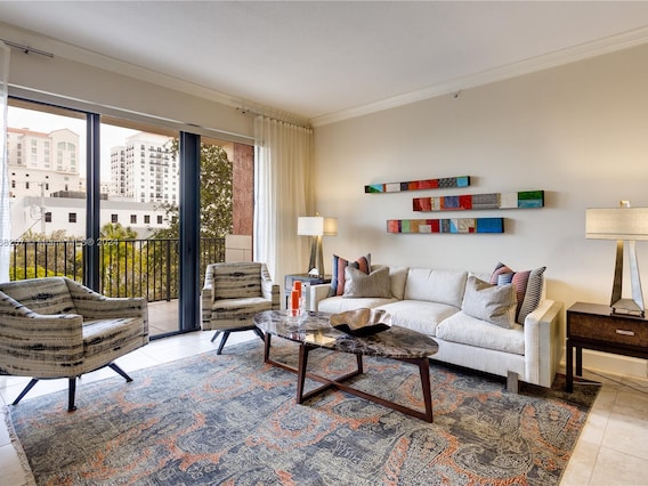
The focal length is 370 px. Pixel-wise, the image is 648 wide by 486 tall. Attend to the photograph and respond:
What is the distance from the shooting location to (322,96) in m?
4.32

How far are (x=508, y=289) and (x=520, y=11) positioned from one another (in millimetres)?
1997

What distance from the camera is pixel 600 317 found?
97.7 inches

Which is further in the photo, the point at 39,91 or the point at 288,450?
the point at 39,91

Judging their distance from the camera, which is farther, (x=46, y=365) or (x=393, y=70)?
(x=393, y=70)

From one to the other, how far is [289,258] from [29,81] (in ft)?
10.1

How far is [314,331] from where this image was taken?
258 cm

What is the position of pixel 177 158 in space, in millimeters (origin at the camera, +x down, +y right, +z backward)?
(-948, -1628, -4175)

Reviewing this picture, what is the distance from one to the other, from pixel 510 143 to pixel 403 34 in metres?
1.46

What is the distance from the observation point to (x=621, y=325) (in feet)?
7.90

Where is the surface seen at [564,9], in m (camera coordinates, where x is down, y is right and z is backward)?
(-1.64, 1.69, -2.52)

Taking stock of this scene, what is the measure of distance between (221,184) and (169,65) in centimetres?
138

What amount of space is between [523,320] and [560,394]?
551mm

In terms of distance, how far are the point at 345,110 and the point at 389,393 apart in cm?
356

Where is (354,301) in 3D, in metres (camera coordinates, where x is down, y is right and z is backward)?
(0.59, 0.31, -3.66)

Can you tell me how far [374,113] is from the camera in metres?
4.55

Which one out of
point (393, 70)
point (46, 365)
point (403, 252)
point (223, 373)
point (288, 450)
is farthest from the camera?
point (403, 252)

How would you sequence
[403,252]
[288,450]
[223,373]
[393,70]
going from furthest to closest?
[403,252] → [393,70] → [223,373] → [288,450]

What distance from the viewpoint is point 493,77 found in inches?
139

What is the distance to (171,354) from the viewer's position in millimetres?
3481

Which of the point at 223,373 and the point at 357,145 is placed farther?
the point at 357,145

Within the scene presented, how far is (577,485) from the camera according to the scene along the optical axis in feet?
5.37

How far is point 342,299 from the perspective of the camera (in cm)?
377
